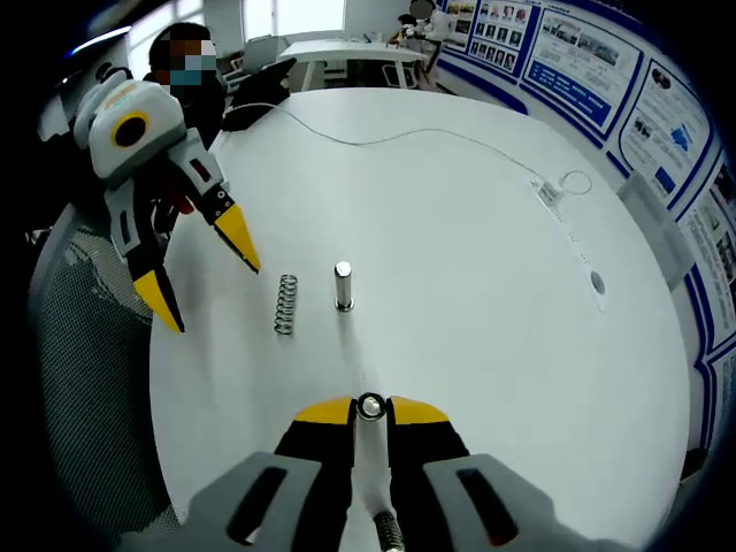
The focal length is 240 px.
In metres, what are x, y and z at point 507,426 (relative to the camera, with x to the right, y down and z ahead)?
(0.122, 0.129, 0.165)

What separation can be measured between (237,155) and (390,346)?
387 mm

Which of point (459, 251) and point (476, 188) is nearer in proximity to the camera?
point (459, 251)

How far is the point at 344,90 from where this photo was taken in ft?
1.684

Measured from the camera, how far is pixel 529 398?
178 millimetres

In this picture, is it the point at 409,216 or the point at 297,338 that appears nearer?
the point at 297,338

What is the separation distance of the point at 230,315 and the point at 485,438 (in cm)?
25.5

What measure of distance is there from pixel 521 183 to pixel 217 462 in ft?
1.831

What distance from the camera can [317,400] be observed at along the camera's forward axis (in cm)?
17.1

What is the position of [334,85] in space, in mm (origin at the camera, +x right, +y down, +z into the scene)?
(-541, -2773, 2536)

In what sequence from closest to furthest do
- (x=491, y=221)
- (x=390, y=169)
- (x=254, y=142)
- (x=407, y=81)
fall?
1. (x=491, y=221)
2. (x=390, y=169)
3. (x=254, y=142)
4. (x=407, y=81)

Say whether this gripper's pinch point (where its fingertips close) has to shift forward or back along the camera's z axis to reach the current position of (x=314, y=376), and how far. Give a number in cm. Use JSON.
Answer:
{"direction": "forward", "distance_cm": 5.5}

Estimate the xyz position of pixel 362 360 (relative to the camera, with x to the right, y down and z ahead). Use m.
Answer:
(-0.008, 0.063, 0.190)

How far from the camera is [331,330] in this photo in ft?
0.656

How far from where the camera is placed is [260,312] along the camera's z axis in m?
0.202

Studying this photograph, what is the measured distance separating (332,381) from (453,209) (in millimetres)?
241

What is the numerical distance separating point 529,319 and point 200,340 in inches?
13.08

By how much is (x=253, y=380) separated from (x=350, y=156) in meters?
0.315

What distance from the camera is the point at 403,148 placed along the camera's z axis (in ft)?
1.144

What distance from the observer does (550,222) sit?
0.997 ft

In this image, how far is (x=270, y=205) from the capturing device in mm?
266

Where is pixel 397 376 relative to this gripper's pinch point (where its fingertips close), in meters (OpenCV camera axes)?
(0.016, 0.014, 0.060)

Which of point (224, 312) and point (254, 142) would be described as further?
point (254, 142)

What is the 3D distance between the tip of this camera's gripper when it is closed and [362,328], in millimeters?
82

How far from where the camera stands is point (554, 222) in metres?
0.306

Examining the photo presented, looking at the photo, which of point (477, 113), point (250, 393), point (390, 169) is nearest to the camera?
point (250, 393)

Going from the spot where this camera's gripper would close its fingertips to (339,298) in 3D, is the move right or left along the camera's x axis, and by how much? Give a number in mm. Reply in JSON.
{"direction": "left", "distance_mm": 30}
